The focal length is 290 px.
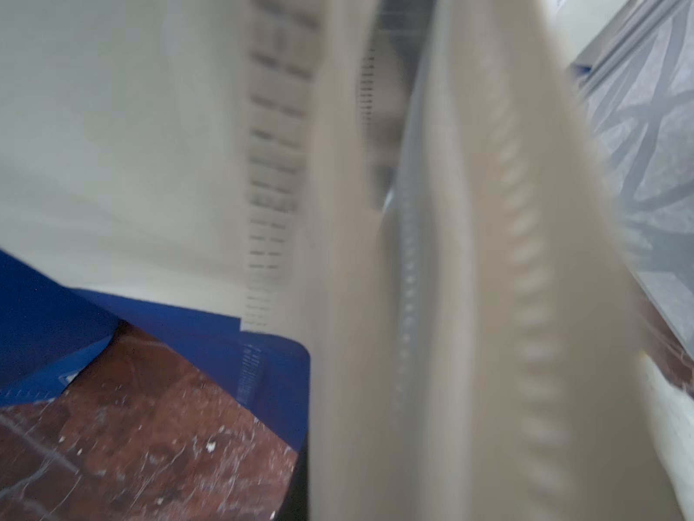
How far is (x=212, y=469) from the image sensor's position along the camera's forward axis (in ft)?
0.710

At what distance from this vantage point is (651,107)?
0.539m

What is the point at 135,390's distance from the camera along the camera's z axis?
0.224m

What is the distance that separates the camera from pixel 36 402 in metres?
0.202

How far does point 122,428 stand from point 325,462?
9.37 inches

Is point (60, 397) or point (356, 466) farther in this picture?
point (60, 397)

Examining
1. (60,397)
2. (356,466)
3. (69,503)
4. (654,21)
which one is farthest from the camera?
(654,21)

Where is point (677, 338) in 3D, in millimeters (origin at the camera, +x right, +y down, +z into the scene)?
(482, 107, 453)

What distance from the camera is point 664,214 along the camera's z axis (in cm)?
53.2

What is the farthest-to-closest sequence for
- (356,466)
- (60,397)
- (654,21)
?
1. (654,21)
2. (60,397)
3. (356,466)

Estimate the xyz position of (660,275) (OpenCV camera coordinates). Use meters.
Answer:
(0.546, 0.024, 0.539)

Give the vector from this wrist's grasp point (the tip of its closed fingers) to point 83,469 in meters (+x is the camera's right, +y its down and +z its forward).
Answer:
(-0.180, 0.087, 0.099)

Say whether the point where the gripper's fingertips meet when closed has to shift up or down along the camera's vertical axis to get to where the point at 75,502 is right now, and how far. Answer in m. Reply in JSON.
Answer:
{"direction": "down", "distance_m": 0.102}

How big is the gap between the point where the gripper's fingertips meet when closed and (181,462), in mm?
191

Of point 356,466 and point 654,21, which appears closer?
point 356,466

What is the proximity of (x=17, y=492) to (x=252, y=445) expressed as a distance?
0.149m

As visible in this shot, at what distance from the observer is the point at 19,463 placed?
0.608 ft

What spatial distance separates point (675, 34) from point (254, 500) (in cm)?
84.9

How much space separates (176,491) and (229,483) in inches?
1.43

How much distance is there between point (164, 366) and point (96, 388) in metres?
0.048

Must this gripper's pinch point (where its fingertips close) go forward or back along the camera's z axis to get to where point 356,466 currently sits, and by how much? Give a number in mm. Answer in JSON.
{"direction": "back", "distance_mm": 41}

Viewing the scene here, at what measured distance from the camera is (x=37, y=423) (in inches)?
7.75

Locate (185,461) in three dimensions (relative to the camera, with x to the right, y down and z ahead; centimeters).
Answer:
(-12.2, 14.1, 21.4)

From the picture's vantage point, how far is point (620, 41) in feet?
1.793

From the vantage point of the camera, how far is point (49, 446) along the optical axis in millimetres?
194

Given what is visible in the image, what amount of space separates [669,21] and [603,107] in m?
0.130

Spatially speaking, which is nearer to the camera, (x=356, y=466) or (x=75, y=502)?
(x=356, y=466)
